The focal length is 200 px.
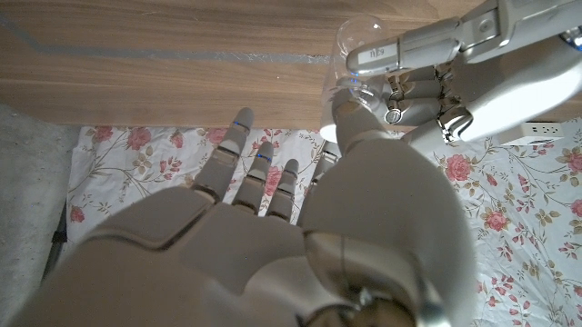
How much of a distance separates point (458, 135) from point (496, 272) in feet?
2.212

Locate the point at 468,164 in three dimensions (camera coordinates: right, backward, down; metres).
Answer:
(0.555, -0.644, -0.017)

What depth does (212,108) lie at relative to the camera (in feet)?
1.551

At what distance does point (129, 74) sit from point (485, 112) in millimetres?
499

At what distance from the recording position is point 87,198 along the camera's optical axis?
49.5cm

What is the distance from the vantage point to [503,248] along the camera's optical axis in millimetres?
597

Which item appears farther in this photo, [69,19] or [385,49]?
[69,19]

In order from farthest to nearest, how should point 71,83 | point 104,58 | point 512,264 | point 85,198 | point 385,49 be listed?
point 512,264 → point 85,198 → point 71,83 → point 104,58 → point 385,49

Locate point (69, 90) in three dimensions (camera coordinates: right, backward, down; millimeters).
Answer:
(-437, -393, -144)

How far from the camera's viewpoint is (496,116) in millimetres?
149

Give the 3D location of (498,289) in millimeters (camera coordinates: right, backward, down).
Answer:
(572, -566, 307)

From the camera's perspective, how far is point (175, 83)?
0.384 meters

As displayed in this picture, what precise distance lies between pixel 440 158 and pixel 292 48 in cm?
58.0

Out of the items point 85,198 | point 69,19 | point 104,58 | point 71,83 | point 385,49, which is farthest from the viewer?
point 85,198

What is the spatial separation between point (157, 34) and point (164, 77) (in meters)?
0.095

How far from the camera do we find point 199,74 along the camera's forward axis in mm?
366

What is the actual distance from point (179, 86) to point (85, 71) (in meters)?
0.144

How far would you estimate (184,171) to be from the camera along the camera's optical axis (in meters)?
0.548

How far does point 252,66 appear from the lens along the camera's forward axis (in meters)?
0.354

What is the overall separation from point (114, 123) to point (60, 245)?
0.302 m

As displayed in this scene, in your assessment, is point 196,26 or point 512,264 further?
point 512,264

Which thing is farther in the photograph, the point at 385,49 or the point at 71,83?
the point at 71,83

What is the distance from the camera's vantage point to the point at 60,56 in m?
0.318
